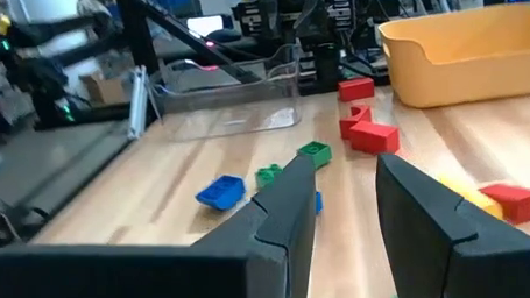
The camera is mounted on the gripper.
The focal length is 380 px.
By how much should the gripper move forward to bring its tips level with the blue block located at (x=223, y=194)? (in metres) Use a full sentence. The axial distance from the jaws to the blue block located at (x=223, y=194) is 0.260 m.
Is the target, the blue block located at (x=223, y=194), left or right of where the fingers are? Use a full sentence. The lateral correction needed for the blue block located at (x=223, y=194) is to the left.
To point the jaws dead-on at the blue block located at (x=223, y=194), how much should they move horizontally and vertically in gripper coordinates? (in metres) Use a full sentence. The sideways and vertical offset from the gripper's axis to the blue block located at (x=223, y=194) is 0.104 m left and 0.183 m down.
